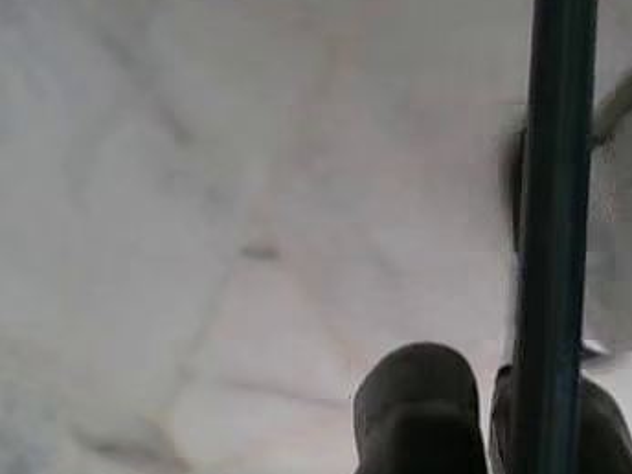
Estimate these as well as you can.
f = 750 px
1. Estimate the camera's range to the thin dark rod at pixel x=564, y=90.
About 6.1 cm.
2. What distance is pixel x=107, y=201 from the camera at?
About 70.6 cm.
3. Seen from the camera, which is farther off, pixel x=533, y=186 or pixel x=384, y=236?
Pixel x=384, y=236.
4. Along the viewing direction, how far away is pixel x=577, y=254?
About 6.0 cm.
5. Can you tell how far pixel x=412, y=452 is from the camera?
About 7.0 cm.
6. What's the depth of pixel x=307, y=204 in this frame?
About 64.9 cm.
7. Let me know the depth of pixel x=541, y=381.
About 5.8 cm.
